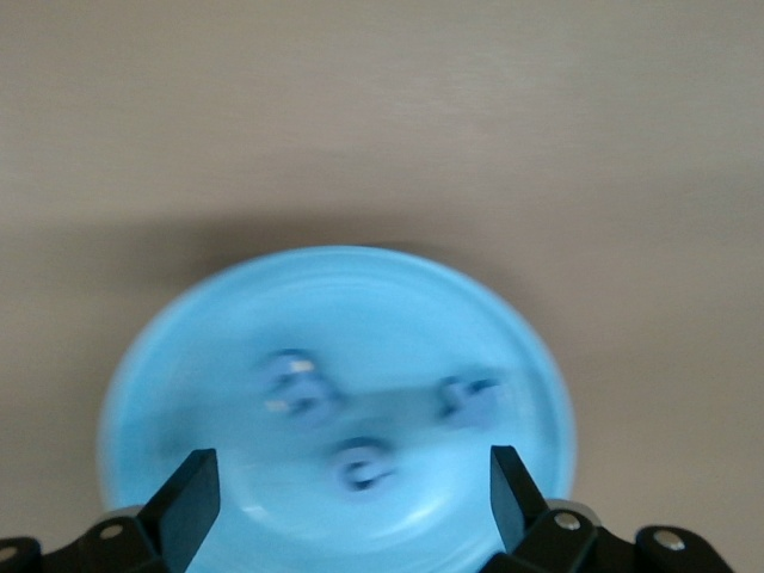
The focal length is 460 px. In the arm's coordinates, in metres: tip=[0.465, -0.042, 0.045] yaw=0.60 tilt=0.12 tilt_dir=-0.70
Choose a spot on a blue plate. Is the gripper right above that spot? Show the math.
Blue plate: pixel (351, 379)
Where the gripper would land: (356, 395)
Offset right in the picture ~ -0.002 m
Offset up in the picture ~ 0.008 m
Picture right, in the arm's axes = (cos(yaw), sin(yaw)) = (cos(0.60), sin(0.60)) = (0.825, 0.565)
Picture up, in the arm's axes = (-sin(yaw), cos(yaw)) = (-0.565, 0.825)
Move = offset right * picture right + offset up * picture up = -0.002 * (0.825, 0.565) + 0.008 * (-0.565, 0.825) = (-0.006, 0.005) m
New position = tip + move = (0.465, -0.042) + (-0.006, 0.005) = (0.459, -0.037) m
Length of the move = sqrt((-0.006)**2 + 0.005**2) = 0.008 m
Lined up (within 0.02 m)? 0.008 < 0.02, so yes
